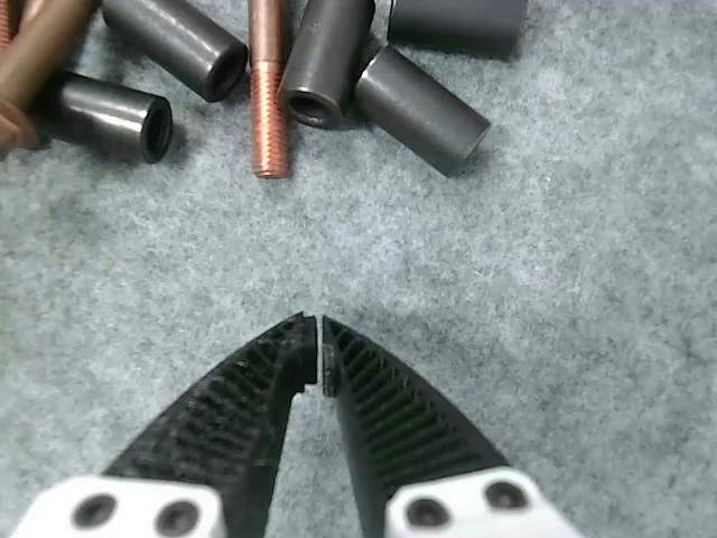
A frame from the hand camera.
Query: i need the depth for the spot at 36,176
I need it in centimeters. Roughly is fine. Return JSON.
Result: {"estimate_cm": 15}
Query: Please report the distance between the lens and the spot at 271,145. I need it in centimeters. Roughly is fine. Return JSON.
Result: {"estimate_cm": 14}
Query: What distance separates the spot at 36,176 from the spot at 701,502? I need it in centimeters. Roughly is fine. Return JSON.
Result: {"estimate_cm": 20}
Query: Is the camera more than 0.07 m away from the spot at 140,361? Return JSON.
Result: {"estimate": true}
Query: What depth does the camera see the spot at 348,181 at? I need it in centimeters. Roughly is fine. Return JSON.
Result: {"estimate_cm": 14}
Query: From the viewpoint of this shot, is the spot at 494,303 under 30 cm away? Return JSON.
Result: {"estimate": true}
